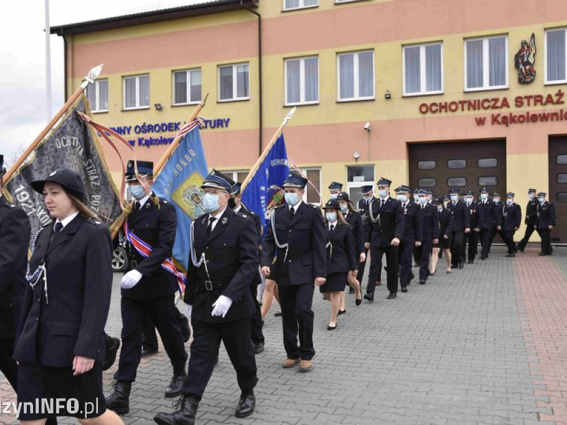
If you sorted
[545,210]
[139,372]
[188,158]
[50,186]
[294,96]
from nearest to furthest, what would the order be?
[50,186]
[139,372]
[188,158]
[545,210]
[294,96]

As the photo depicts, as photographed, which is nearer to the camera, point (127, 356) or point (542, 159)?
point (127, 356)

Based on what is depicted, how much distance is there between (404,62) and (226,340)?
17.7 m

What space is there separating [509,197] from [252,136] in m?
9.71

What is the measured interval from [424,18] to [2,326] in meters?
19.0

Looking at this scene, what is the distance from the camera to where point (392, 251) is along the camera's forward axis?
449 inches

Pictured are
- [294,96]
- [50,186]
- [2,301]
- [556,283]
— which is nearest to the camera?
[50,186]

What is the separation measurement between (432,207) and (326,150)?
27.1ft

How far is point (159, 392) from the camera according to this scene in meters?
5.64

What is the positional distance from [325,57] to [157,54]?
7.34 meters

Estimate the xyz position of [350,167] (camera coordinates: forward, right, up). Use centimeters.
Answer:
(2123, 250, 167)

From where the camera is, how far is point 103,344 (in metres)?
3.50

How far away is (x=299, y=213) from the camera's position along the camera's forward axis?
682 cm

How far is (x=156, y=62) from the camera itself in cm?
2401

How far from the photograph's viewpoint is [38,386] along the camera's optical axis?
3.41m

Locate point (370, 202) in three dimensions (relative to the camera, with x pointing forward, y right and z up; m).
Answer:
(11.94, 1.81, 0.20)

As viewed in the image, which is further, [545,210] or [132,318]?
[545,210]

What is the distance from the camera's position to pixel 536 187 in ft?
63.6

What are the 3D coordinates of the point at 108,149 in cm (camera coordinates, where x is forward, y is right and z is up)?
(2339, -714, 259)

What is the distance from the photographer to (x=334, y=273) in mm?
8714

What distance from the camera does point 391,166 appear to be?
815 inches

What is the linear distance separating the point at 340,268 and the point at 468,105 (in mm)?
13144

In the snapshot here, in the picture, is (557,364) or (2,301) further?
(557,364)
